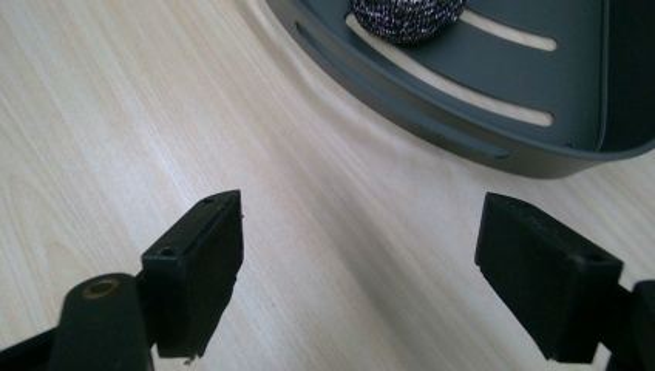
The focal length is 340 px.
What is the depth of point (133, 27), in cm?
18.8
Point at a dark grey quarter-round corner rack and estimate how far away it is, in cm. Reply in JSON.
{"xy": [586, 81], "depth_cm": 16.9}
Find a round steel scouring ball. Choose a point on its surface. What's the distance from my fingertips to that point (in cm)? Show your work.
Where the fingertips would meet: at (353, 204), depth ≈ 11.2 cm
Round steel scouring ball: at (405, 20), depth ≈ 15.5 cm
Ahead = object depth - fingertip depth = 15.5 - 11.2 = 4.3 cm
Right of the fingertips ≈ 2.8 cm
Down from the fingertips ≈ -8.3 cm
Total distance = √(ahead² + right² + down²) = √(4.3² + 2.8² + (-8.3)²) = 9.8 cm
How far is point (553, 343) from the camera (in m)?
0.069
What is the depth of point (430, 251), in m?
0.162
